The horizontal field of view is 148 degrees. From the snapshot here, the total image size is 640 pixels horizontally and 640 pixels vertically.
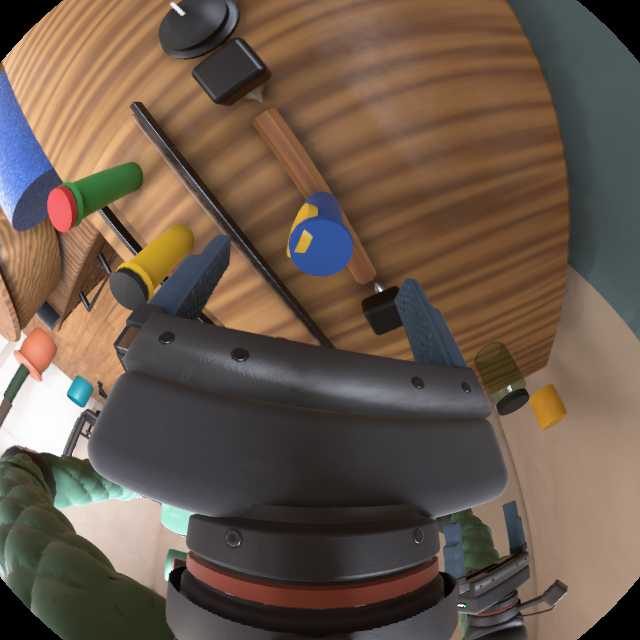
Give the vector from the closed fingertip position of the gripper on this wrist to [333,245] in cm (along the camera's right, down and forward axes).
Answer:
(1.1, -2.5, 3.3)

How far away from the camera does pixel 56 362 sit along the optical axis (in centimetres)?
217.7

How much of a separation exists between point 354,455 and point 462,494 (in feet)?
0.101

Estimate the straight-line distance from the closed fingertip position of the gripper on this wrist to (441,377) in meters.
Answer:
0.101

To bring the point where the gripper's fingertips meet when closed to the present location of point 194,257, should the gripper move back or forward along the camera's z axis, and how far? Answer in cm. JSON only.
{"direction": "back", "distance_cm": 4.2}

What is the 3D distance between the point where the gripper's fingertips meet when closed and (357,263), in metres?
0.188

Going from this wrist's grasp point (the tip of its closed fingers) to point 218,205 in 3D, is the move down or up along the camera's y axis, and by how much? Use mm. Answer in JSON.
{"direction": "up", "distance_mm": 105}

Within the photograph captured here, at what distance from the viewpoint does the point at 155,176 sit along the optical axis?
22.9 centimetres

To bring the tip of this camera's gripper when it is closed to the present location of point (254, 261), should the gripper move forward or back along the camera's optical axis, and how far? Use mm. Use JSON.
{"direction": "forward", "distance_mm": 152}

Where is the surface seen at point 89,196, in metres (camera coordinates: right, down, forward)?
(-0.231, -0.124, 0.148)

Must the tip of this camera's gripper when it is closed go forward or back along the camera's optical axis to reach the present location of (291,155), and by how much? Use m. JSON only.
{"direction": "forward", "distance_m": 0.083}

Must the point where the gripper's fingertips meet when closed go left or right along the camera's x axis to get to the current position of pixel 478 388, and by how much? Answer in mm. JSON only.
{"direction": "right", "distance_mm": 56}

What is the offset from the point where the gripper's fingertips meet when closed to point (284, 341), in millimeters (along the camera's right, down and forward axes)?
(-9, 37, -83)

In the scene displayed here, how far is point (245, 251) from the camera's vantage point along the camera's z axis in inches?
11.48

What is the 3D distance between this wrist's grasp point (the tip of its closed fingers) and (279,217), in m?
0.199

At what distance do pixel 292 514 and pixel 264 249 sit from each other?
1.132 ft

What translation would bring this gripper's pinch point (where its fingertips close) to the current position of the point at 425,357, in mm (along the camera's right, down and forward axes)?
(53, 50, -36)

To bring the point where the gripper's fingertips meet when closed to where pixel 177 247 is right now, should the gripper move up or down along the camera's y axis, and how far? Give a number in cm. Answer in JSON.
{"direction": "up", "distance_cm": 5.5}

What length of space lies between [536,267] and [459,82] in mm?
350

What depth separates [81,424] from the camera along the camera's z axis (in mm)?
1750
